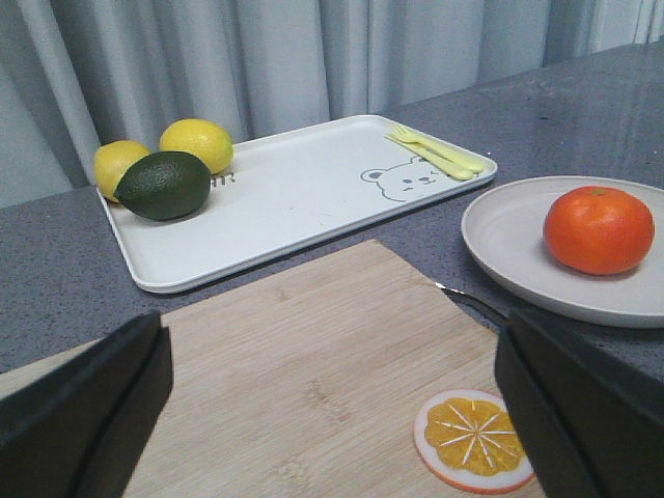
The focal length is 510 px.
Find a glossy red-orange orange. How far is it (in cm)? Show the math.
Position in the image: (598, 227)
Edge pixels: (599, 186), (599, 274)
Span in pixels = 274 - 186 = 88 px
Actual span ~ 6.5 cm
Depth = focal length * actual span / span in pixels = 510 * 6.5 / 88 = 37.7 cm
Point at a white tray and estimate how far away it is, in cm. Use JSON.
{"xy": [301, 187], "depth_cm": 54.8}
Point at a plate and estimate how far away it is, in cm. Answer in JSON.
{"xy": [501, 222], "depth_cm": 45.2}
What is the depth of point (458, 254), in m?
0.424
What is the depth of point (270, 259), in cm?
42.5
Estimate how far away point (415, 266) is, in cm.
41.2
